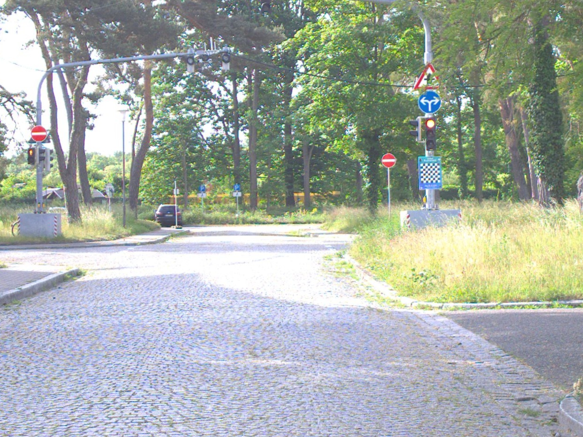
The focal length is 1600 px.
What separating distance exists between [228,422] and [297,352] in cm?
490

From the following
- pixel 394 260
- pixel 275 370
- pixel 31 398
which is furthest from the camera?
pixel 394 260

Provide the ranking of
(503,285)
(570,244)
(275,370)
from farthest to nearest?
1. (570,244)
2. (503,285)
3. (275,370)

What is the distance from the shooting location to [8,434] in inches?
410

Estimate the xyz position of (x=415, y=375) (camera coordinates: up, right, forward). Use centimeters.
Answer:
(-137, 109, 1408)

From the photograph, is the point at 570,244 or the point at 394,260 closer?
the point at 570,244

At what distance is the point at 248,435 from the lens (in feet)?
33.9

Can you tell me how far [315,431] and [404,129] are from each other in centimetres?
6491

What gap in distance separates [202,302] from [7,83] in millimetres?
41763

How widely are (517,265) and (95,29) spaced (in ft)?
124

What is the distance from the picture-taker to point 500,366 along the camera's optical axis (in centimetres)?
1507

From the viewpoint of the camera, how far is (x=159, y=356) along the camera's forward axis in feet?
50.5

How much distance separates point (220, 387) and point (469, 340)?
17.9ft

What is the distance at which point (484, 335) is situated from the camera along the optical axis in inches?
721

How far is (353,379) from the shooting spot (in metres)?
13.5

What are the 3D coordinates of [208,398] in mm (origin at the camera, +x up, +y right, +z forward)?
(-1366, -639, 12239)

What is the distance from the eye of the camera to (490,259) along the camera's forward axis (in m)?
26.0

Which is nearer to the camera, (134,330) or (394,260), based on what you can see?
(134,330)

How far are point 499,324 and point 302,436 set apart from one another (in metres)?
9.38

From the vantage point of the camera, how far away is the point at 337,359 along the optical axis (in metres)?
15.2

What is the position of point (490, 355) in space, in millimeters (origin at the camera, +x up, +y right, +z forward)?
(-1378, 2010, 16181)

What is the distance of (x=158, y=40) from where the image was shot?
209 ft

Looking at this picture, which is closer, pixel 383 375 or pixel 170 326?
pixel 383 375
